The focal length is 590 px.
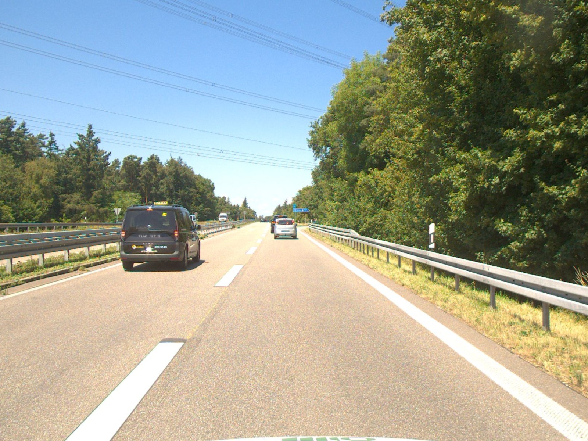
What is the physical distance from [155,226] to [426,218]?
361 inches

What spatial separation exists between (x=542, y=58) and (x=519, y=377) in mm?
6853

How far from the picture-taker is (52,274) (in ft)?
50.2

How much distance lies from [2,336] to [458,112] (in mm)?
11001

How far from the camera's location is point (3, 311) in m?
9.97

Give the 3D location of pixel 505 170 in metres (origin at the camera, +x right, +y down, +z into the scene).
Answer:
(4.19, -0.94, 11.70)

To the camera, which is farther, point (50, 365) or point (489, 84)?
point (489, 84)

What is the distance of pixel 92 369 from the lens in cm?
621

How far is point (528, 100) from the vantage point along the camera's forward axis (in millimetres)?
12316

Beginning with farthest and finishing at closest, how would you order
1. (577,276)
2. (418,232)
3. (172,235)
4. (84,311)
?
(418,232)
(172,235)
(577,276)
(84,311)

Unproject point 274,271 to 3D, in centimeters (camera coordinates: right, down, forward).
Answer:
(-58, 148, 1797)

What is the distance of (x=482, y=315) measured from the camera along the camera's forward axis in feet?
30.4

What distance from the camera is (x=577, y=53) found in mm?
9806

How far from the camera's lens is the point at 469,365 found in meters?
6.36

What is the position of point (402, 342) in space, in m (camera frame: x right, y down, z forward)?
(1.39, 1.50, 7.62)

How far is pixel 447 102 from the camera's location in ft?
50.6

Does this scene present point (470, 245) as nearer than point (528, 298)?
No

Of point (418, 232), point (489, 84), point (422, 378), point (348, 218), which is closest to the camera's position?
point (422, 378)

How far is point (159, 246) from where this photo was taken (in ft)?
49.8

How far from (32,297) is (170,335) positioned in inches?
207

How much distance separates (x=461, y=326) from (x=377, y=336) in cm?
146

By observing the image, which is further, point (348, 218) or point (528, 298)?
point (348, 218)

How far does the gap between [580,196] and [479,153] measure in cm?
266
